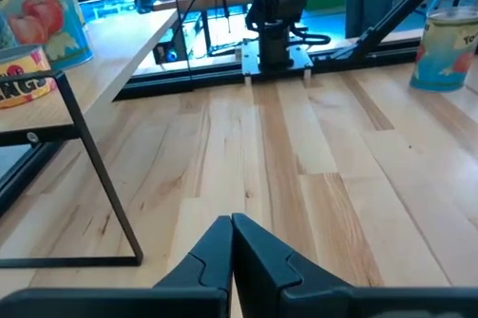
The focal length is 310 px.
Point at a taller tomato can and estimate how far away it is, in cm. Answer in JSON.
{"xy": [44, 20], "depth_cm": 27.9}
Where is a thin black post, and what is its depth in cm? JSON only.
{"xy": [63, 84], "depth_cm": 18.4}
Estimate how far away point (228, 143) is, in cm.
42.2
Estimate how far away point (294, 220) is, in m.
0.294
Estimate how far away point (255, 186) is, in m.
0.342
